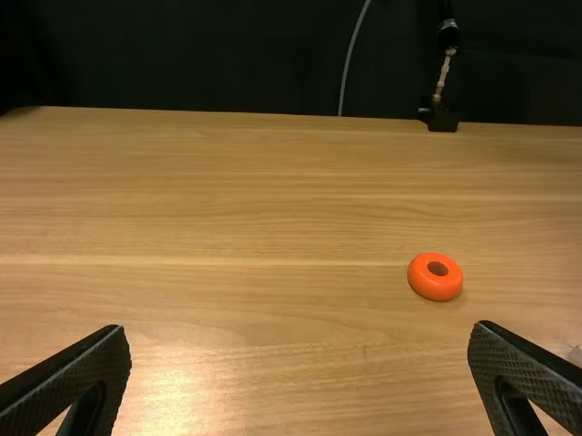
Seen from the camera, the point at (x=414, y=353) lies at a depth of 24.7 centimetres.
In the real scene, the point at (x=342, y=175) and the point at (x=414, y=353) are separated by 24.5 centimetres, point to point.
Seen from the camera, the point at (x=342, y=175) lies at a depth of 44.2 centimetres.
